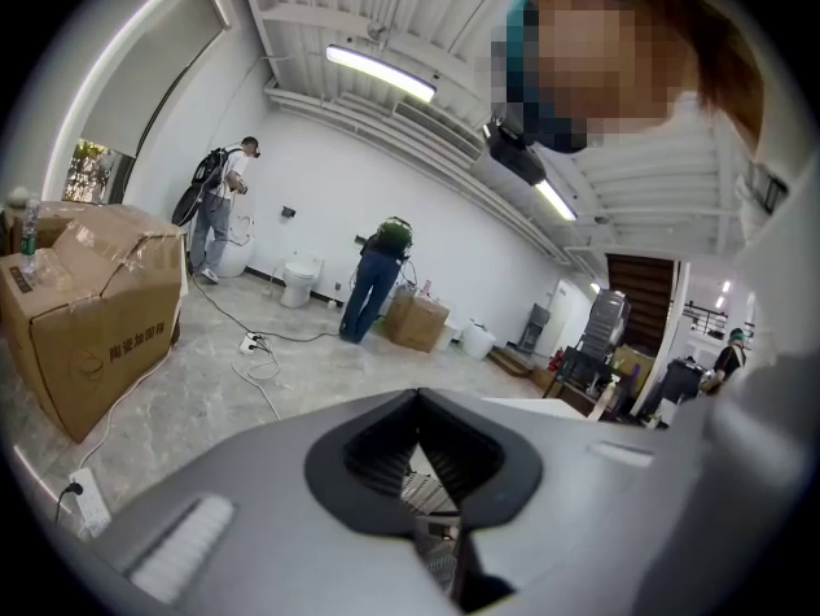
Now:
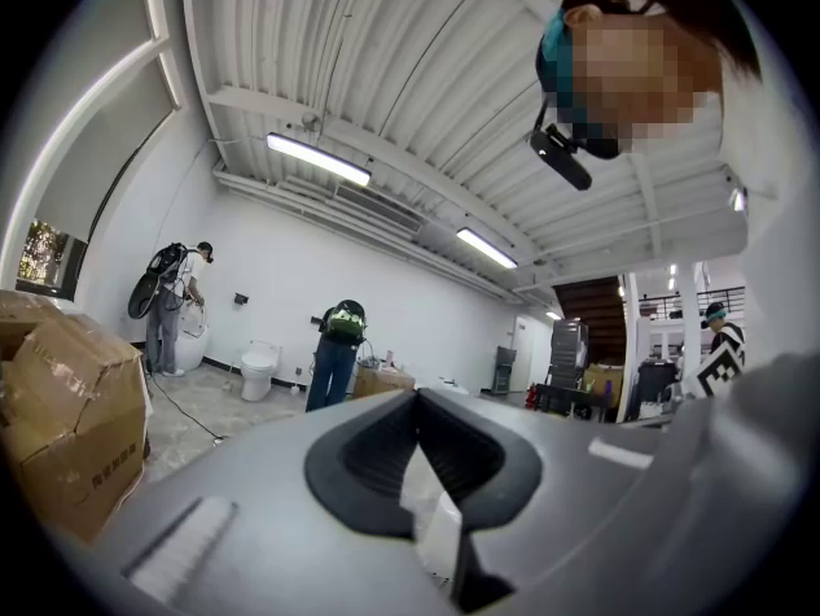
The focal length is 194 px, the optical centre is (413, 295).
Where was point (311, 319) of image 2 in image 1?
[355, 238]
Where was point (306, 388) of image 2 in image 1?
[343, 304]
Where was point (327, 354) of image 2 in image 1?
[370, 265]
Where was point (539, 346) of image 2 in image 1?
[574, 317]
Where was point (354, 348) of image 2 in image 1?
[398, 262]
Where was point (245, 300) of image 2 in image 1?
[292, 213]
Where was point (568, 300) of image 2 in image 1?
[617, 273]
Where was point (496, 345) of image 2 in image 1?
[533, 302]
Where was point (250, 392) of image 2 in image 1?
[289, 299]
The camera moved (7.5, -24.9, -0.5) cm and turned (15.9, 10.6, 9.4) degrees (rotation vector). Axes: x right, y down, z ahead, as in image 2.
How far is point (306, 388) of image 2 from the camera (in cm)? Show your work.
In image 1: (343, 304)
Lens distortion: too large to triangulate
Estimated depth ≈ 238.6 cm
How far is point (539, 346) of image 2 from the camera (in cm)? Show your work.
In image 1: (574, 317)
Lens distortion: too large to triangulate
Estimated depth ≈ 515.3 cm
